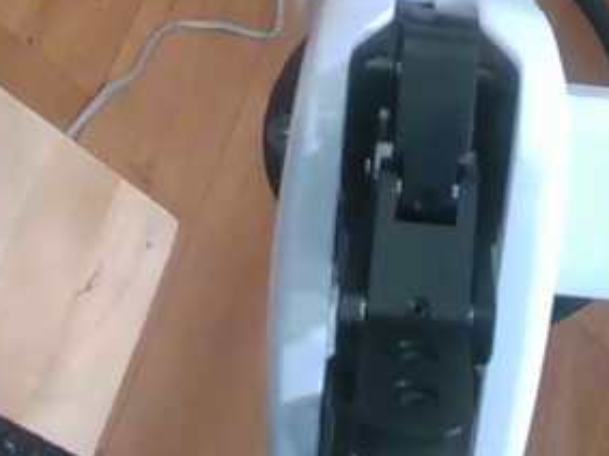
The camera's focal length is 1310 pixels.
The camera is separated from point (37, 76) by 64.4in.
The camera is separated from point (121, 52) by 68.2in.
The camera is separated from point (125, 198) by 29.0in.
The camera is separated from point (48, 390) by 26.8in.
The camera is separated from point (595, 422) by 88.9in.
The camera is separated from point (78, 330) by 27.8in.
